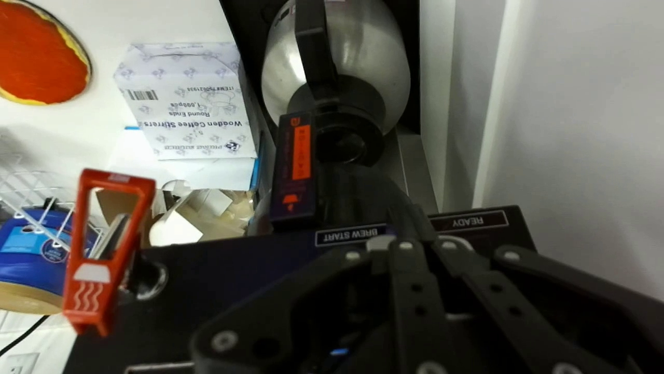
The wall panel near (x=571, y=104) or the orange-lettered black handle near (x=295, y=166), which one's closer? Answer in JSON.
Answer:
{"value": "orange-lettered black handle"}
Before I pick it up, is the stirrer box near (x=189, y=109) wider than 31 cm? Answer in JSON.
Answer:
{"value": false}
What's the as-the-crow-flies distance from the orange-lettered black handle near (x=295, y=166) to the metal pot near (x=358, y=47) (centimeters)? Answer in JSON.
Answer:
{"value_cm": 21.7}
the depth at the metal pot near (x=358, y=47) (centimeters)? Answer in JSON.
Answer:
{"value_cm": 38.2}
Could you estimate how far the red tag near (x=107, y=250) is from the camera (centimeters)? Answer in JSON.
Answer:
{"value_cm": 15.1}
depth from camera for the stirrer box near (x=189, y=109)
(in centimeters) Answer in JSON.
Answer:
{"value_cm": 48.3}
